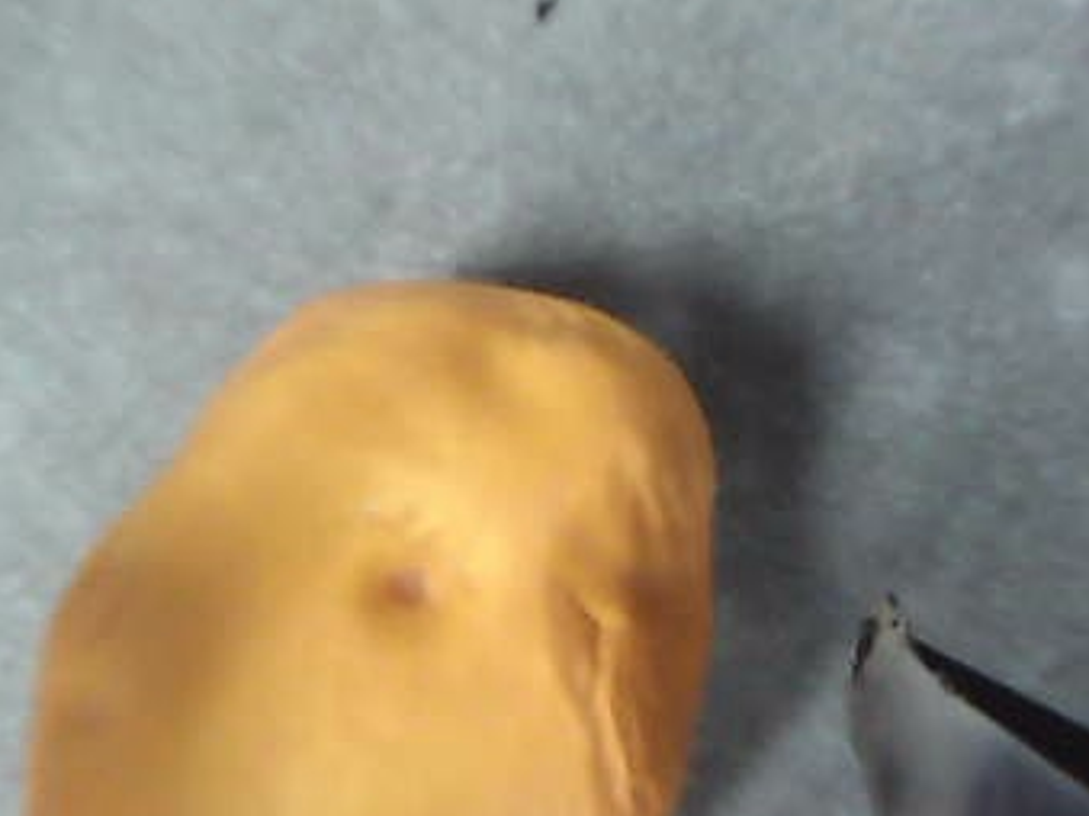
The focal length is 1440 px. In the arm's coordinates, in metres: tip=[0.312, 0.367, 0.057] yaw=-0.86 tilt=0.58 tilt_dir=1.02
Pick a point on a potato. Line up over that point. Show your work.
Potato: pixel (377, 689)
Where the gripper would land: (352, 657)
Offset right in the image ~ 0.003 m
Offset up in the image ~ -0.003 m
Image right, in the arm's axes = (cos(yaw), sin(yaw)) = (cos(-0.86), sin(-0.86)) = (0.652, -0.758)
Image up, in the arm's axes = (-sin(yaw), cos(yaw)) = (0.758, 0.652)
Move = offset right * image right + offset up * image up = 0.003 * (0.652, -0.758) + (-0.003) * (0.758, 0.652) = (0.000, -0.004) m
Target = tip + move = (0.312, 0.367) + (0.000, -0.004) = (0.312, 0.363) m
Length of the move = sqrt(0.000**2 + (-0.004)**2) = 0.004 m
Lined up before the move (within 0.02 m)? 0.004 < 0.02, so yes
